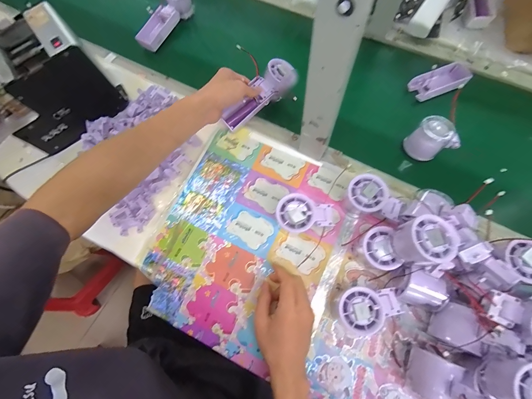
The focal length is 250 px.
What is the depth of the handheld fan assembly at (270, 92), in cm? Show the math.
Opposite edges: (290, 64), (227, 127)
True size ≈ 16.2 cm
Apparent size = √((290 - 227)² + (127 - 64)²) = 89 px
Distance = focal length · true size / apparent size = 250 · 16.2 / 89 = 45.5 cm
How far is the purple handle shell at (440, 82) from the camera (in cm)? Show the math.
Opposite edges: (409, 91), (469, 69)
True size ≈ 12.8 cm
Apparent size = √((469 - 409)² + (91 - 69)²) = 64 px
Distance = focal length · true size / apparent size = 250 · 12.8 / 64 = 50.0 cm
